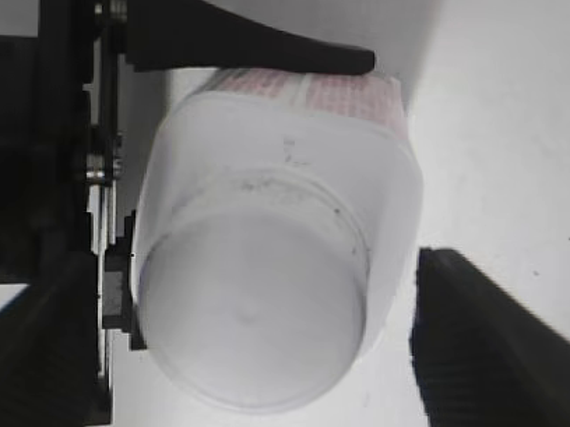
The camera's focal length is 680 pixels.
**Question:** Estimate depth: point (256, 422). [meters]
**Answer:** Looks like 0.280 m.

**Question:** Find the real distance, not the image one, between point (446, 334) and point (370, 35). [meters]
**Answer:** ~0.134 m

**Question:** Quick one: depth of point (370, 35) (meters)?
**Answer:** 0.217 m, roughly.

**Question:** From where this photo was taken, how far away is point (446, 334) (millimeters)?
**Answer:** 106 mm.

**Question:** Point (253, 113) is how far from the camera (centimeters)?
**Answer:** About 13.5 cm.

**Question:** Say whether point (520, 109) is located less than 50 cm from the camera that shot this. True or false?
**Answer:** True

